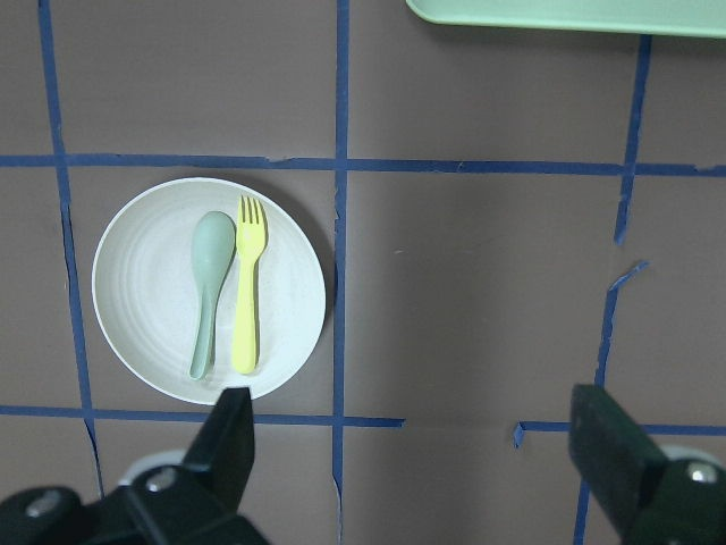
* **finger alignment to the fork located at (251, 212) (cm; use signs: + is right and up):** (-12.0, +2.7)
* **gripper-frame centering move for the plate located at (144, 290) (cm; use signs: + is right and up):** (-22.1, -4.3)
